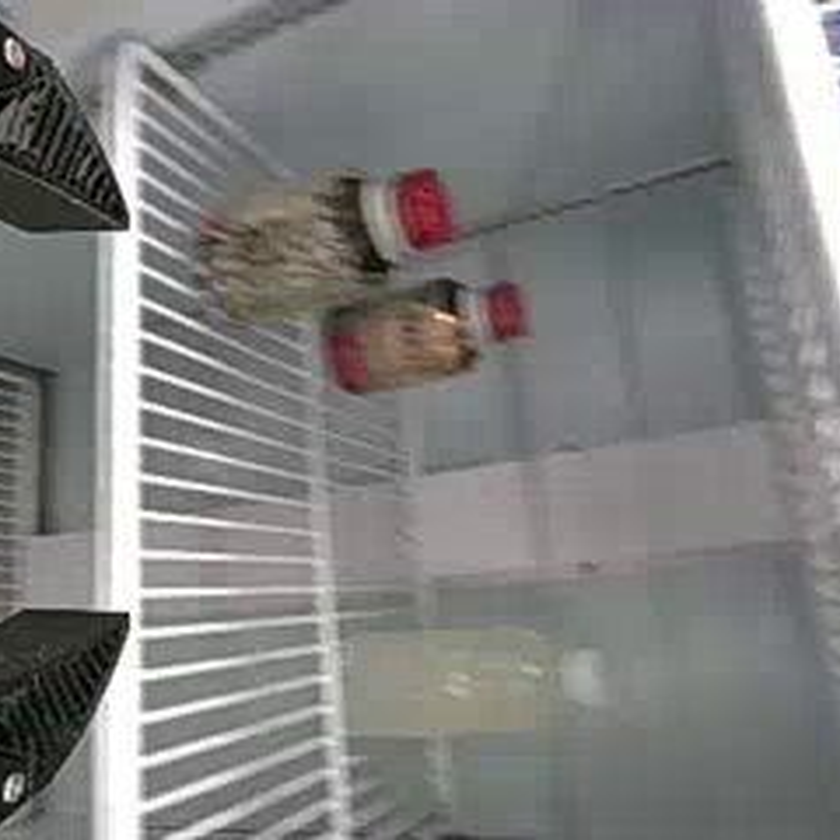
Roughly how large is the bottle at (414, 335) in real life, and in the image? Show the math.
Physical size ≈ 12.6 cm
Endpoints: (331, 356), (522, 308)
Apparent size = √((522 - 331)² + (356 - 308)²) = 197 px
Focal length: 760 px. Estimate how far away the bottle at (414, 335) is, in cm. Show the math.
Depth = focal length · physical size / apparent size = 760 · 12.6 / 197 = 48.6 cm
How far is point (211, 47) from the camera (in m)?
0.401
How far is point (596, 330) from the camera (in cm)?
60.6
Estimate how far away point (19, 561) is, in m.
0.807
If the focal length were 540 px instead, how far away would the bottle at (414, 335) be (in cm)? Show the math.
Depth = focal length · physical size / apparent size = 540 · 12.6 / 197 = 34.5 cm
